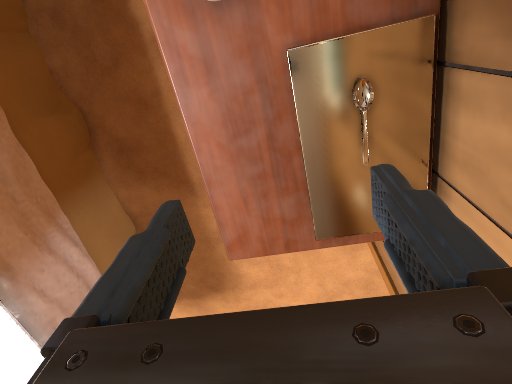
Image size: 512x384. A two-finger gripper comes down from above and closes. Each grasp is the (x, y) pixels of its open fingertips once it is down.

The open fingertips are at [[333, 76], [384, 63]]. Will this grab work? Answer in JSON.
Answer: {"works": false, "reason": "misses"}

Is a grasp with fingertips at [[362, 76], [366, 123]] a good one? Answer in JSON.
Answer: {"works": false, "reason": "finger_hits_object"}

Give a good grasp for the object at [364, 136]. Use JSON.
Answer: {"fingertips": [[354, 118], [373, 117]]}

